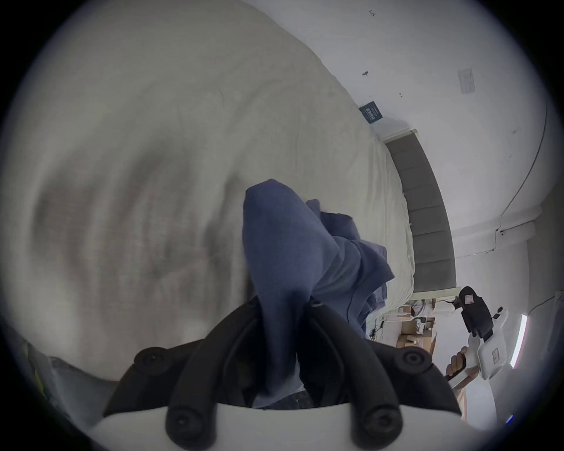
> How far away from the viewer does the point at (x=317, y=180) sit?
22.3 cm.
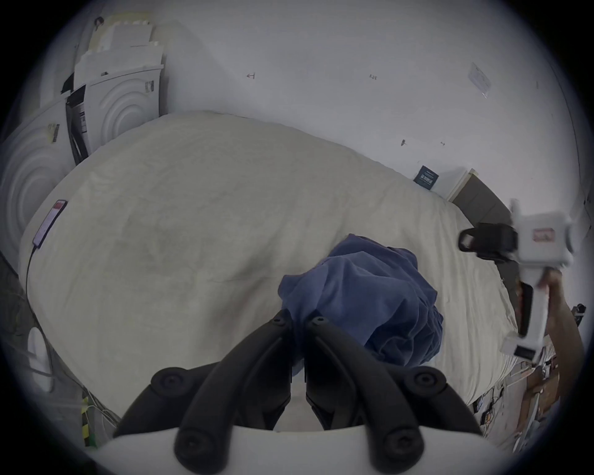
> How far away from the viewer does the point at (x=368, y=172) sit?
66.7 cm.
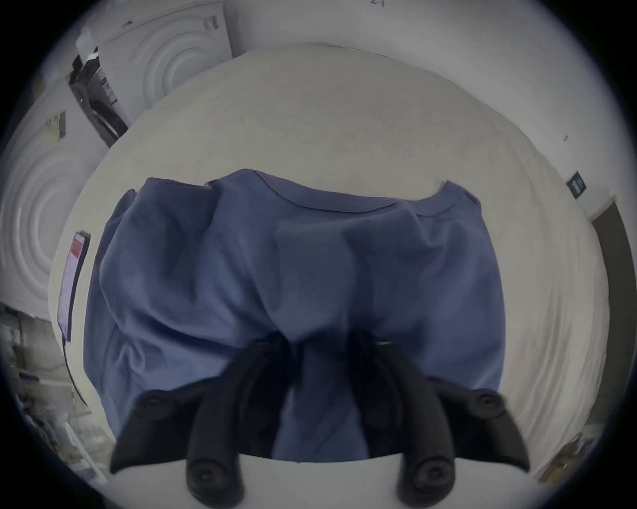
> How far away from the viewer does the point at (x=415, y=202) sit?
13.4 cm.
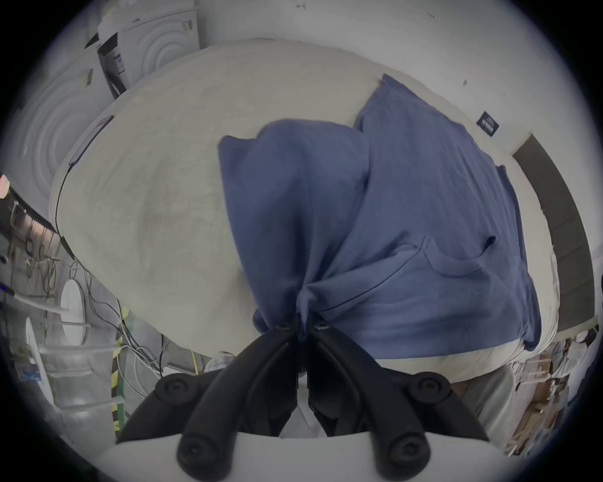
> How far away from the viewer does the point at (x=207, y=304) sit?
11.5 cm.
